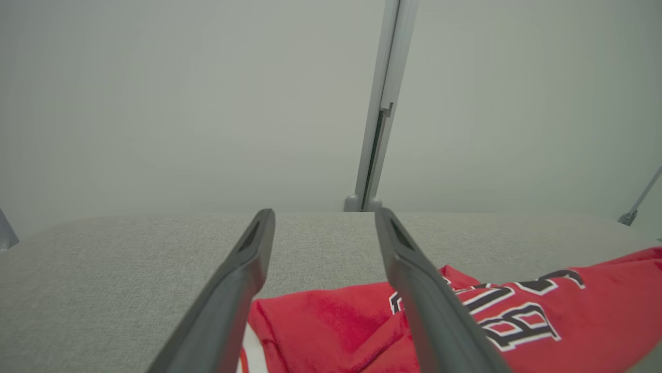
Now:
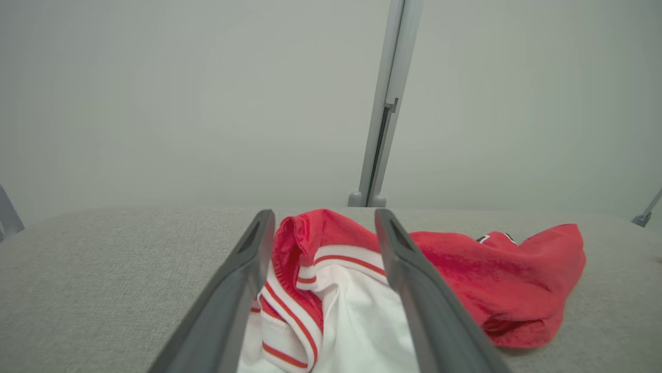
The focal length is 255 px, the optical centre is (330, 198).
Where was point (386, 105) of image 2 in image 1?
[380, 109]
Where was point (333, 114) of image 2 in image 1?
[329, 118]
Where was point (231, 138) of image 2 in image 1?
[227, 143]
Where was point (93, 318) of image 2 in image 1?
[101, 334]
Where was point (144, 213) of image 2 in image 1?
[143, 222]
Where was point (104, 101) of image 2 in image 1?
[97, 107]
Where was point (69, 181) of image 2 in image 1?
[61, 188]
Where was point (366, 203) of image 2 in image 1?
[362, 205]
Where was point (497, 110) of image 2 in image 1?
[489, 113]
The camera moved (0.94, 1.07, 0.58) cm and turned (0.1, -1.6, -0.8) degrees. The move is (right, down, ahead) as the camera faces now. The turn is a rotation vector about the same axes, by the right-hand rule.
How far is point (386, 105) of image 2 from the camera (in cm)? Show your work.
Same point in image 1: (380, 109)
Lens distortion: small
Corrected for the turn = (380, 109) rotated by (-0.1, 1.6, 0.8) degrees = (389, 110)
Disparity in y = 110 - 105 = 5 px, too small to triangulate
Estimated depth ≈ 63.4 cm
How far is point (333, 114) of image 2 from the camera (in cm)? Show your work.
Same point in image 1: (329, 118)
Lens distortion: small
Corrected for the turn = (329, 118) rotated by (-0.1, 1.6, 0.8) degrees = (337, 119)
Disparity in y = 119 - 114 = 5 px, too small to triangulate
Estimated depth ≈ 63.2 cm
